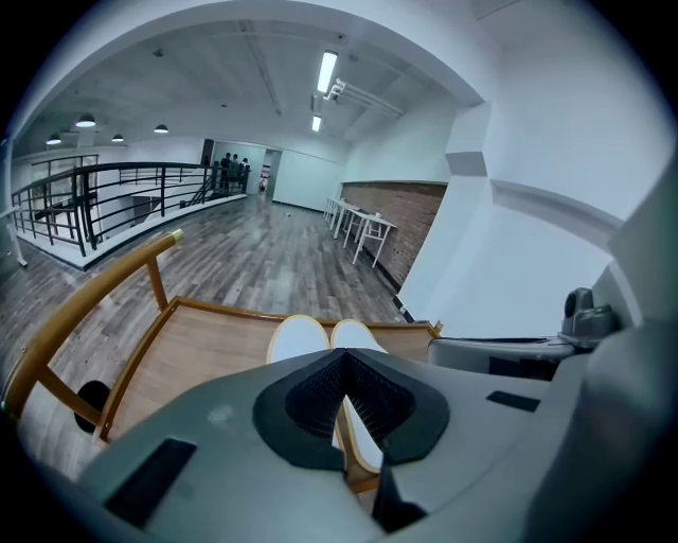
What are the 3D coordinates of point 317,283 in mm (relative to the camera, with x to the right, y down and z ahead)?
(-280, 131, 1715)

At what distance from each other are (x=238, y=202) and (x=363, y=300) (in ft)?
16.82

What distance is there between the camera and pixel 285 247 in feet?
7.57

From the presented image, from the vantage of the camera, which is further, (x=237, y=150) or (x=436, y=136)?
(x=237, y=150)

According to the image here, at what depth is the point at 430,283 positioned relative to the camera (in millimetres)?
1374

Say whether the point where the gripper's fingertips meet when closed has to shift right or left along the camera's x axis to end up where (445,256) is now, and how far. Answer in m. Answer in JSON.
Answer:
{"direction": "right", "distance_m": 0.881}

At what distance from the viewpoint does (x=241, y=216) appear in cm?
305.0

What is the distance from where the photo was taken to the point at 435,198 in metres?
1.65

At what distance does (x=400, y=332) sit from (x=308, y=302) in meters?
1.12

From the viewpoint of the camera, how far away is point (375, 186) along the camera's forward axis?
316.1 centimetres

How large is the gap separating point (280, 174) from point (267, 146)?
3.161 ft

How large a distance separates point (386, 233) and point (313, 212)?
367.3 cm

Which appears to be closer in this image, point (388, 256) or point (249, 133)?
point (388, 256)

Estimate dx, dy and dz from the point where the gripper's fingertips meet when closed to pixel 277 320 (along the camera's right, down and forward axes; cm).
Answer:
(-14.3, 4.7, 19.7)

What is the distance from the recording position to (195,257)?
140.8cm

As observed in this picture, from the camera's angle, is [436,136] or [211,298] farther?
[436,136]

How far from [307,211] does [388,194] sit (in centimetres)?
344.9

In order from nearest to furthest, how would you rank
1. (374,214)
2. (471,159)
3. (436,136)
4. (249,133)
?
(471,159)
(436,136)
(374,214)
(249,133)

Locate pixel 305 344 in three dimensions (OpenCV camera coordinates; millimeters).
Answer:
(-67, 130, 269)

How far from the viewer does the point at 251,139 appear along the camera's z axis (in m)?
3.65

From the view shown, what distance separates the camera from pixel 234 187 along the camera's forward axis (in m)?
4.06

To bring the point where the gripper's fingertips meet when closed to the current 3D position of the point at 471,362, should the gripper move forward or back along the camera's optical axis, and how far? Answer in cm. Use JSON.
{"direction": "back", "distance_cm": 3.6}

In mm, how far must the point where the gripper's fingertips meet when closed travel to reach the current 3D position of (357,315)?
1393

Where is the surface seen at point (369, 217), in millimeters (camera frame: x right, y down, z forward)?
(387, -799, 2308)

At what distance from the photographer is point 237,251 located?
1794mm

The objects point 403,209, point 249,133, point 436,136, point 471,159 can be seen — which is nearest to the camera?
point 471,159

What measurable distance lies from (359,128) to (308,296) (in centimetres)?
485.1
